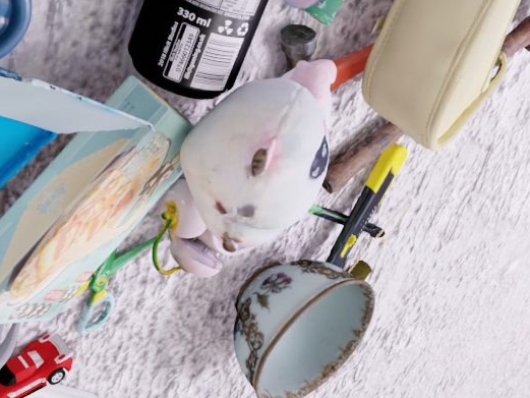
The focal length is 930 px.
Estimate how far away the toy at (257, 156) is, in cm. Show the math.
Endpoints: (261, 79), (260, 246)
True size: about 12.5 cm
Apparent size = sqrt((261 - 260)^2 + (246 - 79)^2) = 167 px
Depth = focal length * true size / apparent size = 930 * 12.5 / 167 = 69.6 cm
